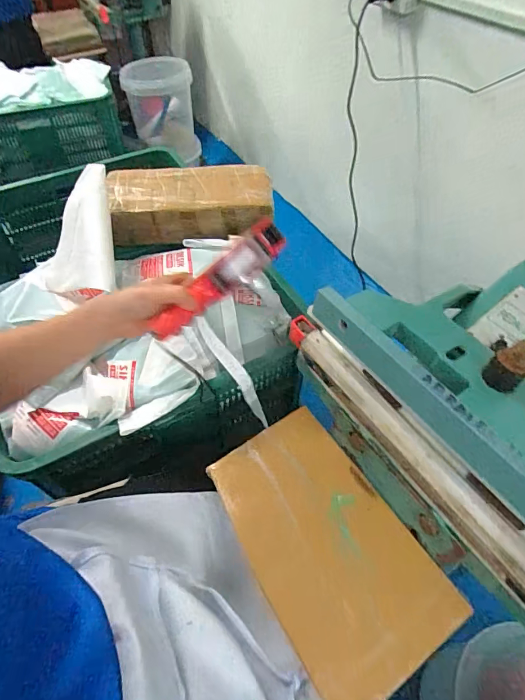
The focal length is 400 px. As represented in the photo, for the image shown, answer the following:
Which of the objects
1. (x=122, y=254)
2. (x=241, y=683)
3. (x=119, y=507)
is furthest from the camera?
(x=122, y=254)

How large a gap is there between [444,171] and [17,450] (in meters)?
1.211

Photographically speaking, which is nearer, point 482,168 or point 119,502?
point 119,502

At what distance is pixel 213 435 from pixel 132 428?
0.753 feet

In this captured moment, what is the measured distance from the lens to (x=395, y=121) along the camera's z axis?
1.031 m

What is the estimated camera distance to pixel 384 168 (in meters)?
1.187

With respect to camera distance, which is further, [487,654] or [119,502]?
[487,654]

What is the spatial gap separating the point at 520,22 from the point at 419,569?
1.085 m

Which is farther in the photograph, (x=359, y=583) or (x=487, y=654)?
(x=487, y=654)

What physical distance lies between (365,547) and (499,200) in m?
1.048

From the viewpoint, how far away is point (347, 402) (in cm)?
47.3

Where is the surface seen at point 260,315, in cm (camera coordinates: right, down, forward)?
(-0.5, -6.6, 75.6)

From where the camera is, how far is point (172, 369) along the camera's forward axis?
58.3cm

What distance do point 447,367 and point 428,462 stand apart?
0.323 feet

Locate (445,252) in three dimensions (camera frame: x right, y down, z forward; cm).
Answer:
(59.0, -31.7, 129.8)

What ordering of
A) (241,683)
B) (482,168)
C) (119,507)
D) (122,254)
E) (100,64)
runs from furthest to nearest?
(100,64) > (482,168) > (122,254) > (119,507) > (241,683)

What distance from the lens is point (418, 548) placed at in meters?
0.469

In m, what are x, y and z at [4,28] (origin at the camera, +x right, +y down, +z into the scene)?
(-0.809, -1.010, 1.192)

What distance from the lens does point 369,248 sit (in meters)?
1.425

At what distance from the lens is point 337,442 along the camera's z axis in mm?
530

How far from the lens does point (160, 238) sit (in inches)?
29.88

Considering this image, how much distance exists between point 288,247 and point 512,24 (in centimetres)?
85.6

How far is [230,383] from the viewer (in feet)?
2.014
